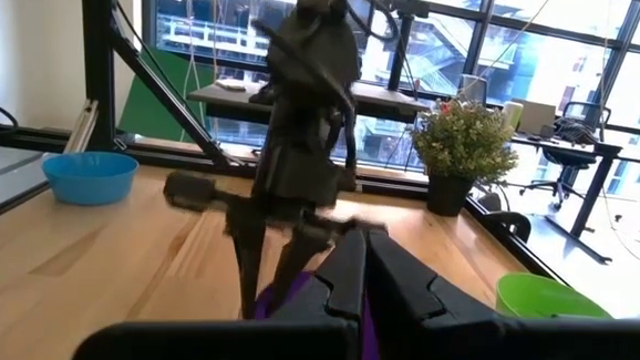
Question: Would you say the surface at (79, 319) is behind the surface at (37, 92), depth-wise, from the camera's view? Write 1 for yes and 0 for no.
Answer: 0

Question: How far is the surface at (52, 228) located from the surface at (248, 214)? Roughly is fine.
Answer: 32cm.

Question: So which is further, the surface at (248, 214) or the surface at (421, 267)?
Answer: The surface at (248, 214).

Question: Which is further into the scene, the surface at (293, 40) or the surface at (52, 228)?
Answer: The surface at (52, 228).

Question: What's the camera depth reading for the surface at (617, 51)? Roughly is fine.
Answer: 340cm.

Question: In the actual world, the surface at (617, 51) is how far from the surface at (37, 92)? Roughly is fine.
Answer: 531cm.

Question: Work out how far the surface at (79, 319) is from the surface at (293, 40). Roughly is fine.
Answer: 30cm.

